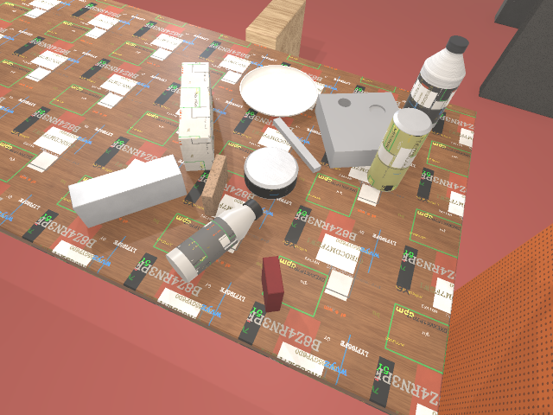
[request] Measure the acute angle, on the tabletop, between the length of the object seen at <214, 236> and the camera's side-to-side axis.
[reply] roughly 45 deg
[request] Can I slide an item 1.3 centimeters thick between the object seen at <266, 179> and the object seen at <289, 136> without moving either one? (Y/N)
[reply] Y
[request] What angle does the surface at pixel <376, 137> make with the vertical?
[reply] roughly 90 deg
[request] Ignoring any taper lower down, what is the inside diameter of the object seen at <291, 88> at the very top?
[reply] roughly 15.0 centimeters
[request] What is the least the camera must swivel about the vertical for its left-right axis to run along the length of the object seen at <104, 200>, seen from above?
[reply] roughly 27 deg
